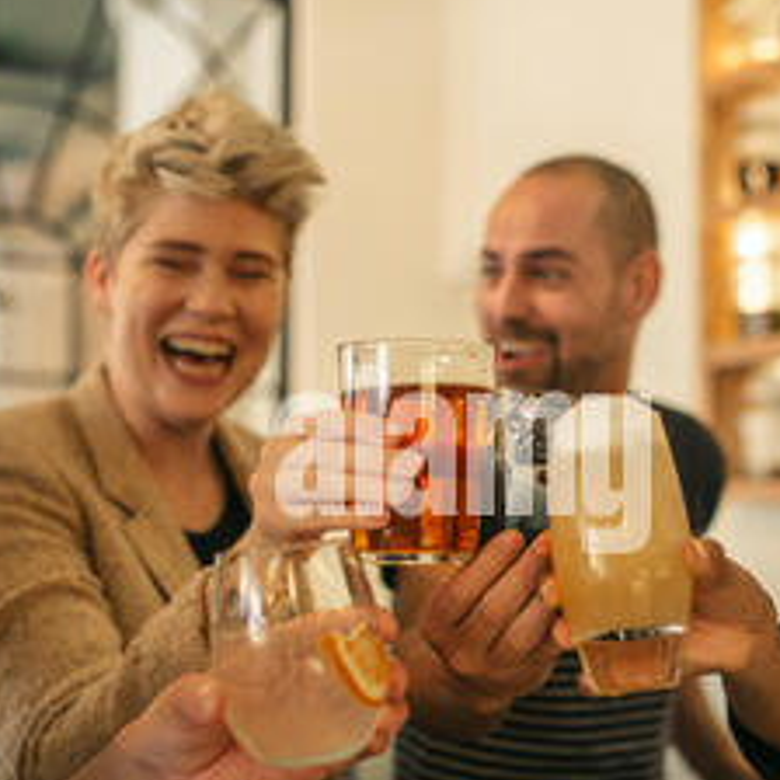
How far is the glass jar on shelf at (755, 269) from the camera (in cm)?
286.0
